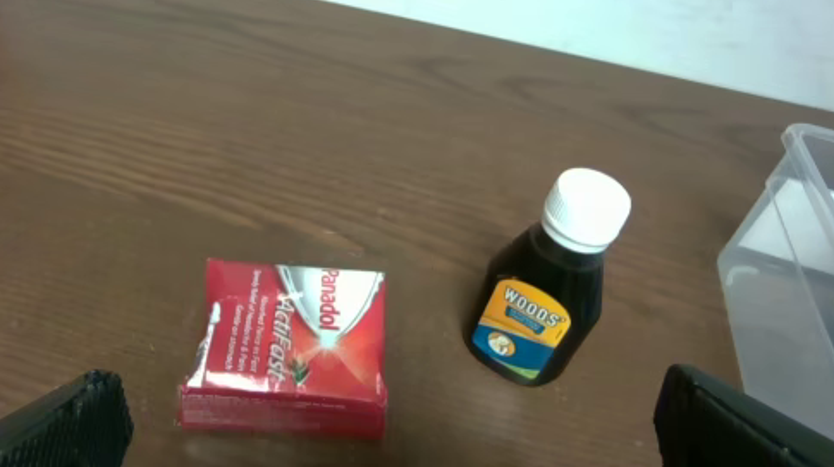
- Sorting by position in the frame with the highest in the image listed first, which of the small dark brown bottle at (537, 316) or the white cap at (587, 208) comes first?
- the white cap
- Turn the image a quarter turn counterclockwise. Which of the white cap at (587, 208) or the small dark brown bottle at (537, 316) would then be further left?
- the white cap
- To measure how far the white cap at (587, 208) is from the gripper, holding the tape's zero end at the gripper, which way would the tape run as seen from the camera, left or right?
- right
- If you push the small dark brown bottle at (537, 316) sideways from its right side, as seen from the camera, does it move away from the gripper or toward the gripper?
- toward the gripper
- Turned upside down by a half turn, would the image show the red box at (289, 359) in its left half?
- no
